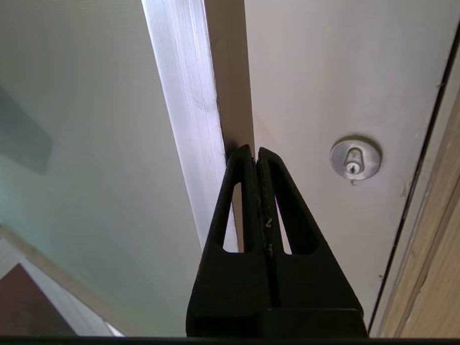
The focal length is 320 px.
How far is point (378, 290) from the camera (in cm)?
40.9
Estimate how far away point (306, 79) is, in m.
0.301
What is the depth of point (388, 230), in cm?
35.4
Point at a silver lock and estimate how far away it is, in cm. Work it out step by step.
Location: (355, 153)
Opposite edges: (329, 158), (380, 158)
Span in the image = 380 - 329 = 51 px
Real span: about 4.8 cm
Distance = focal length * real span / span in the image = 320 * 4.8 / 51 = 30.1 cm
